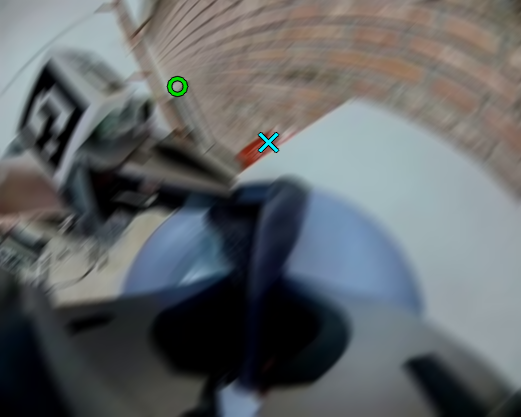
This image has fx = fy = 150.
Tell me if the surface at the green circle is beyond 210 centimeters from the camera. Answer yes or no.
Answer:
No
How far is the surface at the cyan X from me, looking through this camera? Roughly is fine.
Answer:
Maybe 59 centimeters.
